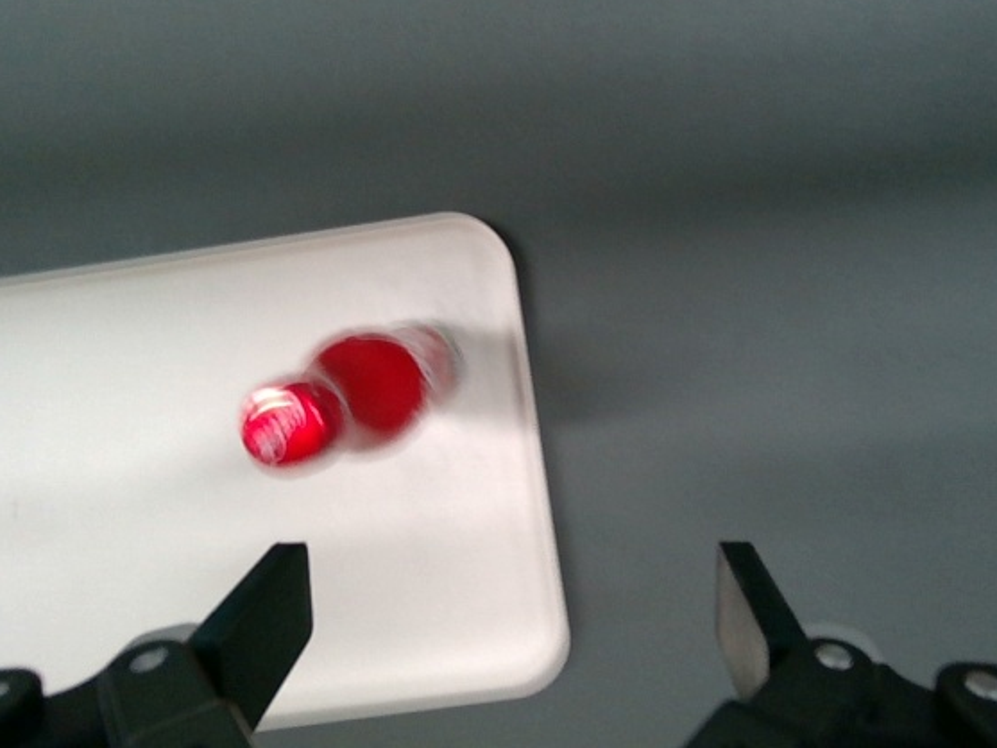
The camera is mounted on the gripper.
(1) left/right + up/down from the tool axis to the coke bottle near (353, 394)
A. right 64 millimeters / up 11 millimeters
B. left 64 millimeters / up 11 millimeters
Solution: B
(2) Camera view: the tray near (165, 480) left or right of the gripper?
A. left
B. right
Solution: A
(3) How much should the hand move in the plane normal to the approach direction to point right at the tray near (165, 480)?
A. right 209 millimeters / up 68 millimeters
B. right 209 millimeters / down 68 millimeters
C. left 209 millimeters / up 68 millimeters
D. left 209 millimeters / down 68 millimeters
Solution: D
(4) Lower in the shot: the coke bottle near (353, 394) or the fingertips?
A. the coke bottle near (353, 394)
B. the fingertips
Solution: B
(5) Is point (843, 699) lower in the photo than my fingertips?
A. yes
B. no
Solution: A
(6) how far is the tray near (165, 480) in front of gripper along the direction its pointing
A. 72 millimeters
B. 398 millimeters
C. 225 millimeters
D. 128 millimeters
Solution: C
